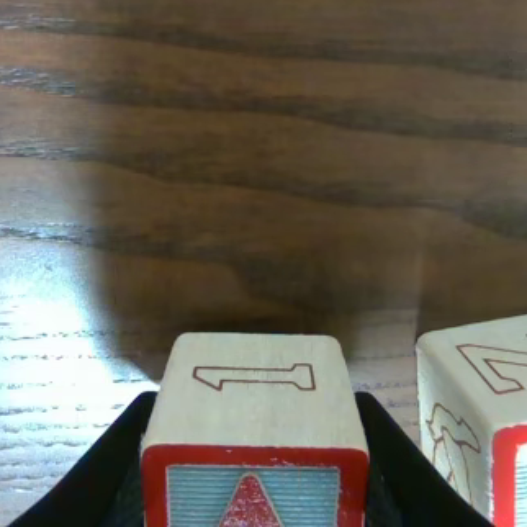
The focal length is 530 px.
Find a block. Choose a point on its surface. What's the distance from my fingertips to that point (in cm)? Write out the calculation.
Where the fingertips would meet: pixel (244, 422), depth: about 9.5 cm
Block: pixel (254, 452), depth: about 6.7 cm
Ahead = object depth - fingertip depth = 6.7 - 9.5 = -2.8 cm
Right of the fingertips: about 0.2 cm
Down from the fingertips: about -0.6 cm
Distance = sqrt(ahead^2 + right^2 + down^2) = sqrt((-2.8)^2 + 0.2^2 + (-0.6)^2) = 2.9 cm
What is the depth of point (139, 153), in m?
0.091
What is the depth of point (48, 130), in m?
0.089
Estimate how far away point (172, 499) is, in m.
0.069
